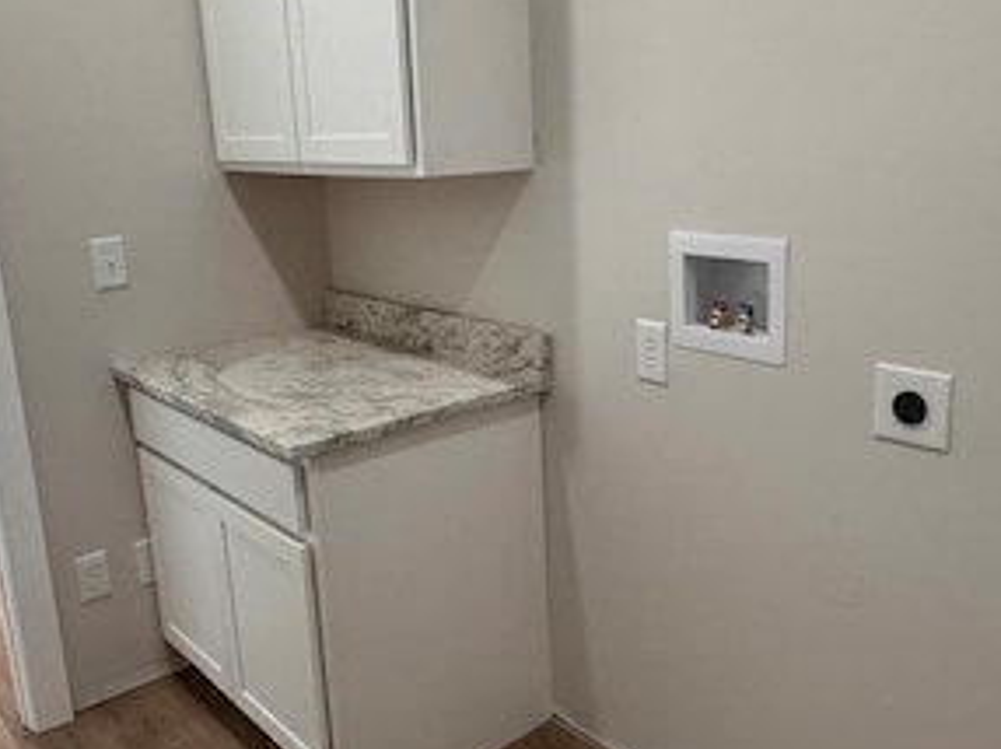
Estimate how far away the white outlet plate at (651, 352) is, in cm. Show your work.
Edges: (651, 319), (651, 384)
Physical span ≈ 13.1 cm
Apparent span = 384 − 319 = 65 px
Focal length ≈ 940 px
Distance = focal length × physical span ÷ apparent span = 940 × 13.1 ÷ 65 = 189.4 cm
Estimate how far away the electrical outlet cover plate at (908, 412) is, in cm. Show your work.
Edges: (913, 366), (913, 447)
Physical span ≈ 12.8 cm
Apparent span = 447 − 366 = 81 px
Distance = focal length × physical span ÷ apparent span = 940 × 12.8 ÷ 81 = 148.5 cm
